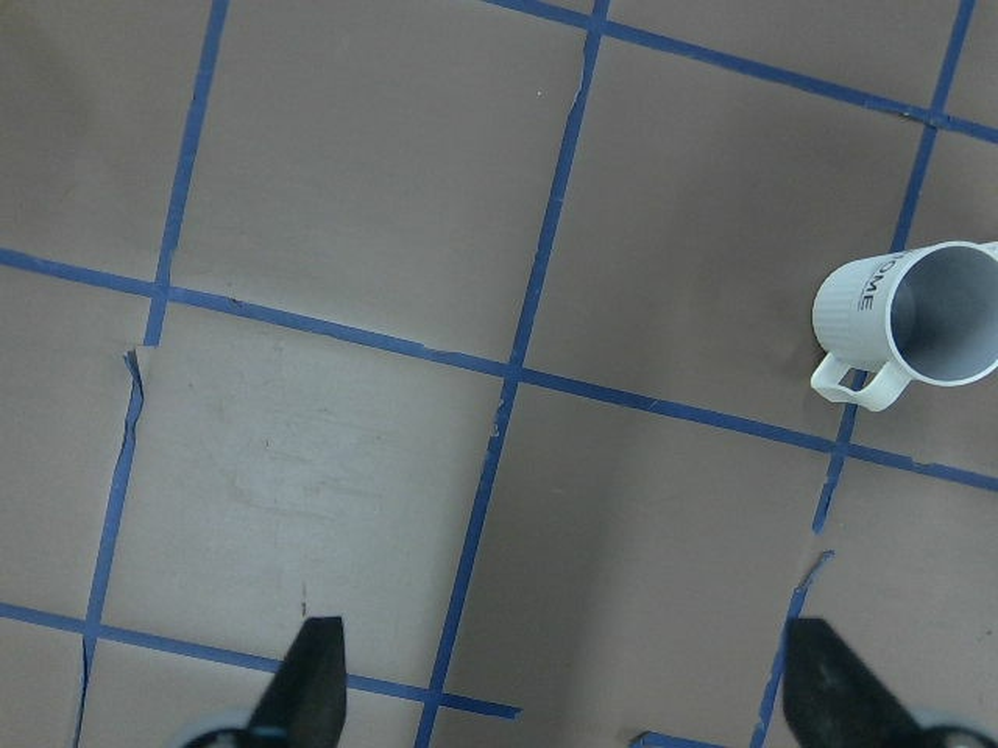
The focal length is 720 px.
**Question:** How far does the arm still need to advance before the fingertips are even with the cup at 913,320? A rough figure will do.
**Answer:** about 349 mm

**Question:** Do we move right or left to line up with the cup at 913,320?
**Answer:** right

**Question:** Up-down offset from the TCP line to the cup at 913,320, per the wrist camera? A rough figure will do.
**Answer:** up: 60 mm

